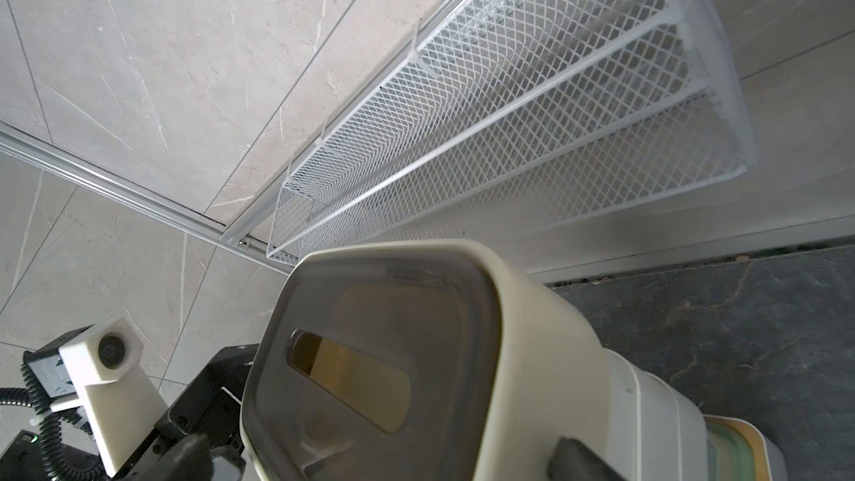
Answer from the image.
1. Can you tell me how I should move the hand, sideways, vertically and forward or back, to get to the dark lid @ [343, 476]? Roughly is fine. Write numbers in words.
seventeen millimetres left, thirty-nine millimetres down, twenty millimetres forward
